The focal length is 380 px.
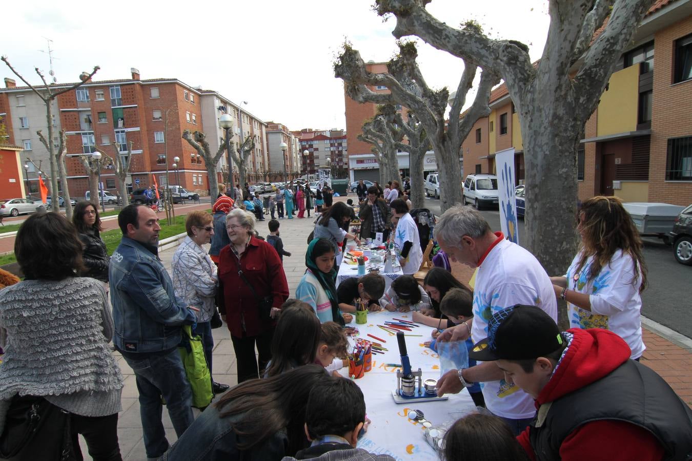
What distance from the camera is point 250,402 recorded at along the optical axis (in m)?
1.50

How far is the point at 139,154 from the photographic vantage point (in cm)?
4916

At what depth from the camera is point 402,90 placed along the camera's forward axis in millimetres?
9797

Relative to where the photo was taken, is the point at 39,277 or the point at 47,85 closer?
the point at 39,277

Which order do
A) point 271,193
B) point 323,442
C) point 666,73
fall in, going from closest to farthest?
point 323,442
point 666,73
point 271,193

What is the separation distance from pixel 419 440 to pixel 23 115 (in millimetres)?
64033

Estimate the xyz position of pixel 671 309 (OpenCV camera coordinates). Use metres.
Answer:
(4.87, 1.18, 5.70)

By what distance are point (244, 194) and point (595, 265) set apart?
59.7ft

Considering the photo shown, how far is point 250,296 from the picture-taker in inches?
134

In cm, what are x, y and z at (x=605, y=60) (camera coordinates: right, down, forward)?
(269, -176, 396)

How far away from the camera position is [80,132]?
1959 inches

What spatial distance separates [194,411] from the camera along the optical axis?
3.61 metres

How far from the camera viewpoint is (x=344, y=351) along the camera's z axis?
2.58m

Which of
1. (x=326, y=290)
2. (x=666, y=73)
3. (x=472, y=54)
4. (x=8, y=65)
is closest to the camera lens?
(x=326, y=290)

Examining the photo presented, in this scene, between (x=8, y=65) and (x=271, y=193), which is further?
(x=271, y=193)

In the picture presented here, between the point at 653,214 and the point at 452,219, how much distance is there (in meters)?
10.2

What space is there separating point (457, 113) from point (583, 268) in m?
7.90

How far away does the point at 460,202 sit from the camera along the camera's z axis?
9.39 metres

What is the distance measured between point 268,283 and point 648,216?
33.5 ft

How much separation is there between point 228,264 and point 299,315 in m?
1.55

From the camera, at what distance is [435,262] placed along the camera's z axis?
473 centimetres

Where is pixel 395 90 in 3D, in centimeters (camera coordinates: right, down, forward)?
(130, -364, 995)
